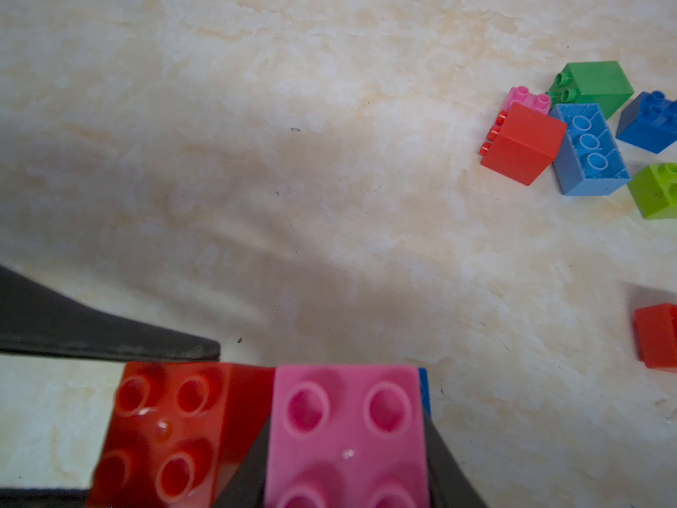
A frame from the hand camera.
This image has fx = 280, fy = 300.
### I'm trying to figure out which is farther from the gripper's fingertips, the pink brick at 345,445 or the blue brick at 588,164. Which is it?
the blue brick

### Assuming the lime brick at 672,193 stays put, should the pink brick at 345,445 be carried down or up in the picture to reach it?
up

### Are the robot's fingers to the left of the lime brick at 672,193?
yep

